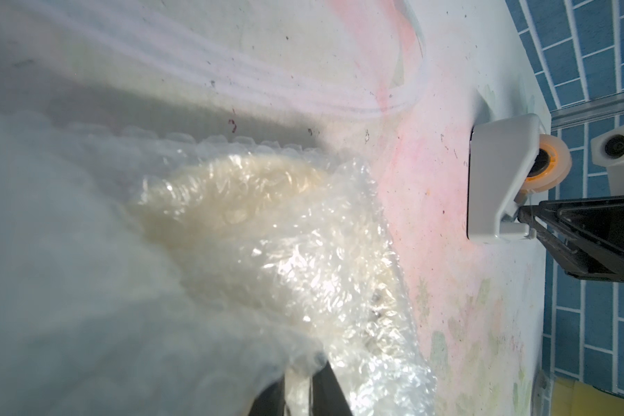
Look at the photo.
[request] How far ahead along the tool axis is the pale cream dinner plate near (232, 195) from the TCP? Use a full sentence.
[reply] Measured along the approach axis, the fingertips are short of the pale cream dinner plate near (232, 195) by 2.6cm.
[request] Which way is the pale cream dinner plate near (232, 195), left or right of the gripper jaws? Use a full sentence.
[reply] In this image, the pale cream dinner plate near (232, 195) sits on the gripper's left.
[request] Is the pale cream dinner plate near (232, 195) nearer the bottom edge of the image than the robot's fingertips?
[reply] No.
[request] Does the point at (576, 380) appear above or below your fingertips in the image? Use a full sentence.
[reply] In the image, the point at (576, 380) is below the fingertips.
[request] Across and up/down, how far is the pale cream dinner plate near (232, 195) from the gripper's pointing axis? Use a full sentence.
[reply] To line the gripper up with the pale cream dinner plate near (232, 195) in its own frame, it should move 2.8cm to the left and 5.3cm up.
